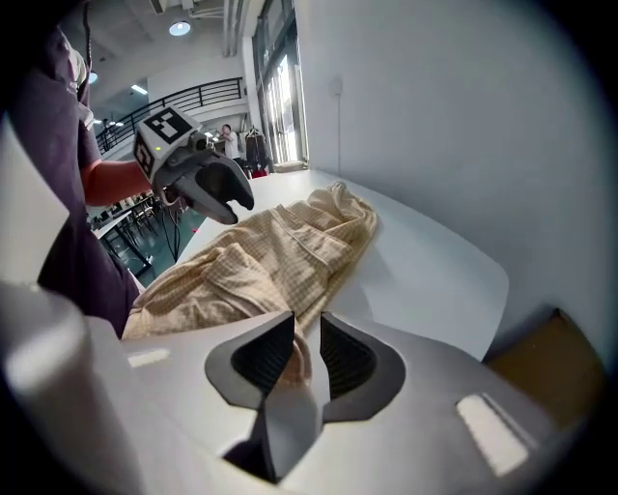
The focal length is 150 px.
Depth-wise, how much farther is the spot at (331, 181) than the spot at (391, 238)?
A: 17.4 inches
B: 29.4 inches
C: 10.3 inches
D: 6.1 inches
Answer: A
What's the distance to the spot at (361, 291) from the camera position?
A: 6.9 inches
B: 14.2 inches
Answer: A
Given the spot at (279, 132) and the spot at (381, 206), return the one closer to the camera.
A: the spot at (381, 206)
B: the spot at (279, 132)
Answer: A
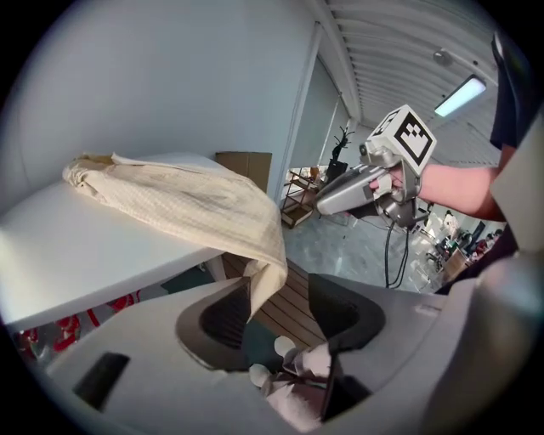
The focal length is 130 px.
Depth-wise, how much farther is the spot at (277, 296) than the spot at (211, 175)?
A: 12.4 inches
B: 57.6 inches
C: 5.7 inches
D: 26.7 inches
Answer: D
What's the distance to the spot at (329, 232) from the camera position?
A: 81.3 inches
B: 441.0 inches
C: 142.9 inches
D: 251.0 inches
Answer: A
Given the spot at (287, 177) and the spot at (371, 139), return the one closer to the camera.
A: the spot at (287, 177)
B: the spot at (371, 139)
Answer: B
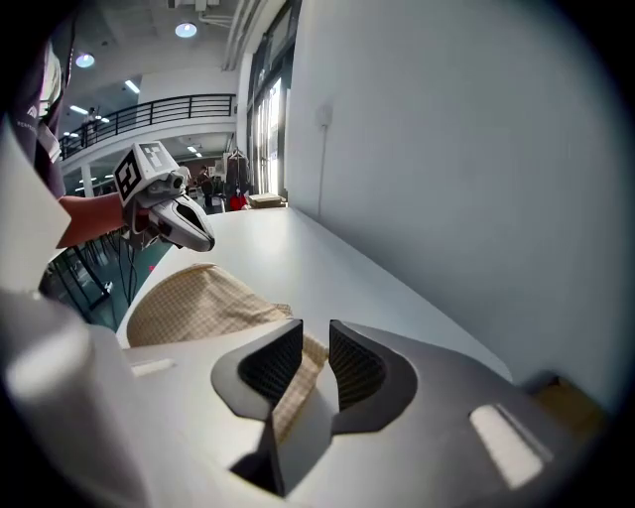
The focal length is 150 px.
Depth-wise, how much farther is the pants at (193, 298) than the spot at (383, 347)?
A: 24.8 inches
B: 6.8 inches
C: 13.0 inches
D: 3.6 inches
Answer: D
What's the distance to the spot at (196, 169) from the camera position?
A: 142.6 inches
B: 668.3 inches
C: 308.7 inches
Answer: A
Given the spot at (234, 135) and the spot at (336, 147), return the one closer to the camera.
A: the spot at (336, 147)
B: the spot at (234, 135)
Answer: A
